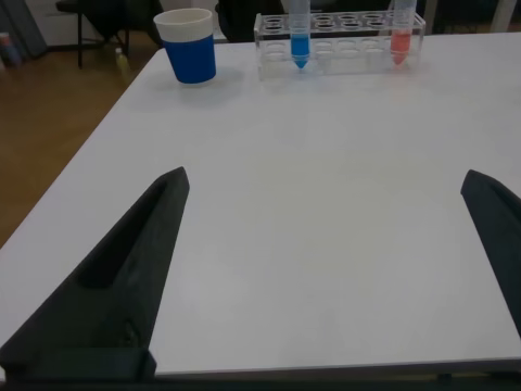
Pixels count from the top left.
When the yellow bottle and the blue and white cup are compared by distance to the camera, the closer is the blue and white cup.
